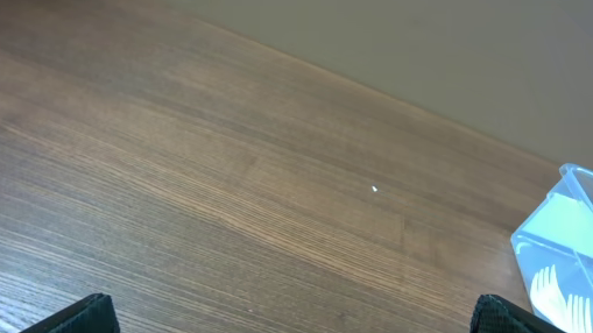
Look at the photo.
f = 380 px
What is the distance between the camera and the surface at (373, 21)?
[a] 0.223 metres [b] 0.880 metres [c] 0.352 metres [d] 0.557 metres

[d] 0.557 metres

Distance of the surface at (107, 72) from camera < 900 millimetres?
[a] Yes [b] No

[a] Yes

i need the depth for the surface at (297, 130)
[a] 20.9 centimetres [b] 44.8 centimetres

[b] 44.8 centimetres

